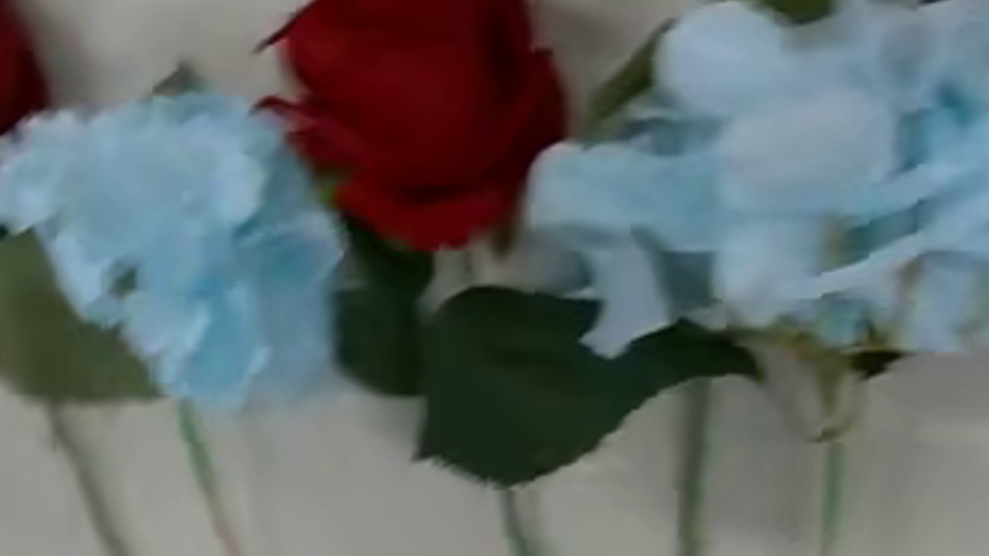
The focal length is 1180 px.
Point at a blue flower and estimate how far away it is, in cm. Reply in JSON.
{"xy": [201, 240], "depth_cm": 37.8}
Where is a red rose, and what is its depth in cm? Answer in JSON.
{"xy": [425, 100], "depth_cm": 32.1}
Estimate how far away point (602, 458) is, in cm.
40.5
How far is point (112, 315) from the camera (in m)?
0.391
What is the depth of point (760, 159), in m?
0.257
